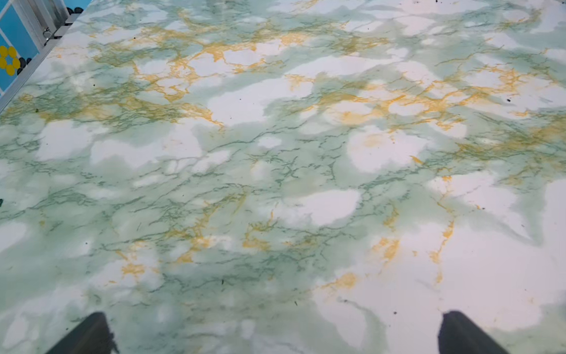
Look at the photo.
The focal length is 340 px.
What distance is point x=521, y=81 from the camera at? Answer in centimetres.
29.8
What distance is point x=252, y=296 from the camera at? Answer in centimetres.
19.3
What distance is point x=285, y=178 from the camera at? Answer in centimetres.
23.8
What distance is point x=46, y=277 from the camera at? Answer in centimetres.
19.9
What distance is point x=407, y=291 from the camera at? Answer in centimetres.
19.5
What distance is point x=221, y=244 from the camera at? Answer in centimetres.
21.0
